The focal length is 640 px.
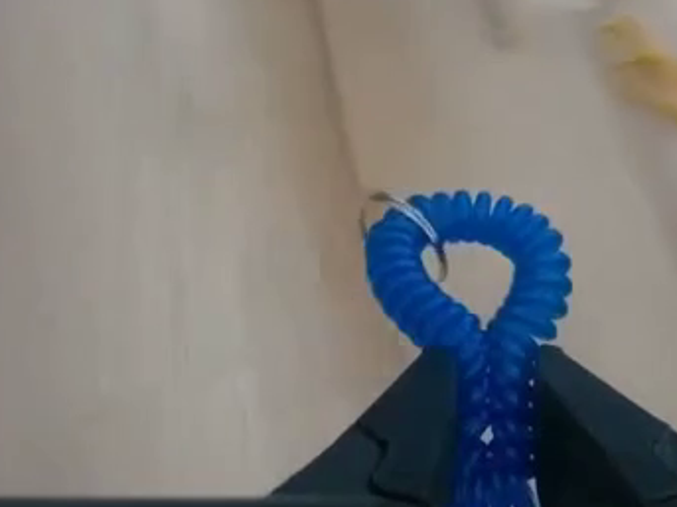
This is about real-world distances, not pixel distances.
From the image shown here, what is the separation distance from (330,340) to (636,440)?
0.463 ft

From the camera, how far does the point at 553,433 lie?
84 mm

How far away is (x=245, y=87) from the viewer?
0.251 meters

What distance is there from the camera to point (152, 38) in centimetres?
26.0

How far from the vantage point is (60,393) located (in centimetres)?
19.3

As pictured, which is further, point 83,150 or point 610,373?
point 83,150

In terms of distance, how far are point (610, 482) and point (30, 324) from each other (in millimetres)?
182

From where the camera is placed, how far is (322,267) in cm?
21.6

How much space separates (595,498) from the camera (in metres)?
0.068

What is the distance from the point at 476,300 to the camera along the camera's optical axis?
0.212m

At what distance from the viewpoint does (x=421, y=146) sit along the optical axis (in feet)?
0.796

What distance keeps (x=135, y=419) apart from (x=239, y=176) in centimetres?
8.8

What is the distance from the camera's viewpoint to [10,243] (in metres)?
0.215

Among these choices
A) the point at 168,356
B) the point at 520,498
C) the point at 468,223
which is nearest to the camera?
the point at 520,498

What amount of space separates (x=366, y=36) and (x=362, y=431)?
0.225m

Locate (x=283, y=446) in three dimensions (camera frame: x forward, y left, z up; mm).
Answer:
(187, 15, -56)

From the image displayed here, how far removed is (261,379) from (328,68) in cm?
13.0

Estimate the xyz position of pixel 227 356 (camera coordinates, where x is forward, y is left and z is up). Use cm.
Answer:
(20.0, 3.2, -3.1)

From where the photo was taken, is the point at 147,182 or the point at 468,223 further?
the point at 147,182

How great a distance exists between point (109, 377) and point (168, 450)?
1.11 inches

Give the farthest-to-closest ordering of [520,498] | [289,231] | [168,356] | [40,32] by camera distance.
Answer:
1. [40,32]
2. [289,231]
3. [168,356]
4. [520,498]

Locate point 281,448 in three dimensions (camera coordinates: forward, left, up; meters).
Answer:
(0.187, 0.016, -0.056)

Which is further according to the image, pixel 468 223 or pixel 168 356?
pixel 168 356
